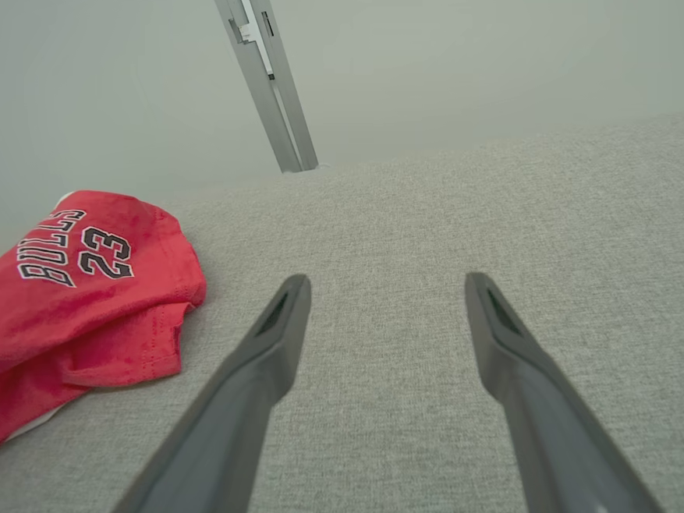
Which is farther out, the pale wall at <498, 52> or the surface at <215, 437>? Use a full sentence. Of the pale wall at <498, 52> and the surface at <215, 437>, the more remote from the camera is the pale wall at <498, 52>.
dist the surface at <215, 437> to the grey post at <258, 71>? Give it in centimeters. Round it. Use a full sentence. distance from the surface at <215, 437> to the grey post at <258, 71> is roughly 69 cm
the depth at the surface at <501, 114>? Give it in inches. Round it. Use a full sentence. The camera sees the surface at <501, 114> at a depth of 26 in.
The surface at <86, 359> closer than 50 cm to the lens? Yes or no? yes
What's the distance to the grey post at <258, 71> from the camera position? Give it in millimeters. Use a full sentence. Relative to the camera, the grey post at <258, 71> sits at a depth of 656 mm.
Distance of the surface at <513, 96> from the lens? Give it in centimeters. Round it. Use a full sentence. Along the camera's viewing axis, the surface at <513, 96> is 63 cm out.
